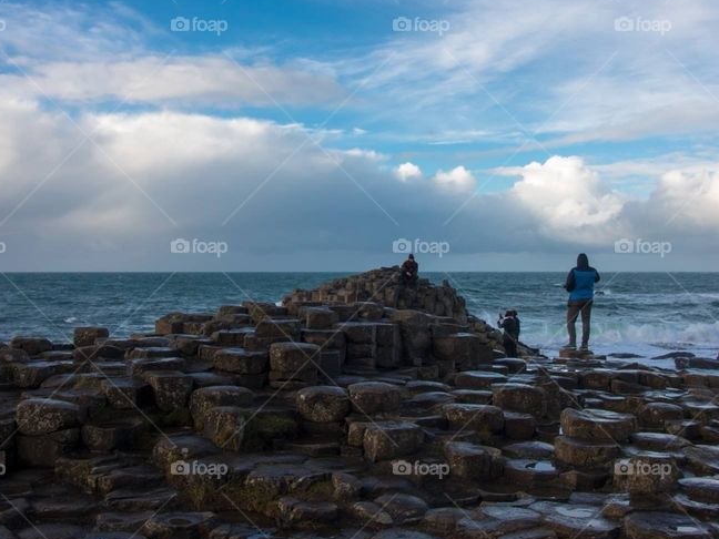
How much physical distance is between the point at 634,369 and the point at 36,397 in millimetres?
10513

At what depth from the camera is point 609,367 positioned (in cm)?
1476

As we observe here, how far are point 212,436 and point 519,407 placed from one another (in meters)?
3.91

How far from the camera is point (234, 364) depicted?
994cm

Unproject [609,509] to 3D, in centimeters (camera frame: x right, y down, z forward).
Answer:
(223, 214, 645)

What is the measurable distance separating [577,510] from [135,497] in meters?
4.16

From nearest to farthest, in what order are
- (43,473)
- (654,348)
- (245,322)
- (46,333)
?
(43,473) → (245,322) → (654,348) → (46,333)

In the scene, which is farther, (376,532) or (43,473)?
(43,473)

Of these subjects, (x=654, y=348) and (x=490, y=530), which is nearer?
(x=490, y=530)

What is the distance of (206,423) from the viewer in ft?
28.3

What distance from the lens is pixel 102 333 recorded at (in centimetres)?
1246

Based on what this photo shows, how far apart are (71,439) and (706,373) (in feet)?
48.8

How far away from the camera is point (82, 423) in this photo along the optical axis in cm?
864

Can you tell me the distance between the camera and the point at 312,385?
9.77m

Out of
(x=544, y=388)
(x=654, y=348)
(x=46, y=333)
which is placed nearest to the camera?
(x=544, y=388)

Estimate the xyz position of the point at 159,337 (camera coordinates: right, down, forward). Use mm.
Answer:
(-3278, 1126, 12313)

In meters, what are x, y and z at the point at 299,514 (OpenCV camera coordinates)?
(-0.53, 2.18, 6.59)

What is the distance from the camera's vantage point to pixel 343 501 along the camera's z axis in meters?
6.92

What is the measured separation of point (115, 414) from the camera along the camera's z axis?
897cm

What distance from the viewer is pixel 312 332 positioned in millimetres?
11131

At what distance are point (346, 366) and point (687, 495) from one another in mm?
5831

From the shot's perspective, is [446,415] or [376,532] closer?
[376,532]

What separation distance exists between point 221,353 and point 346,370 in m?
2.08
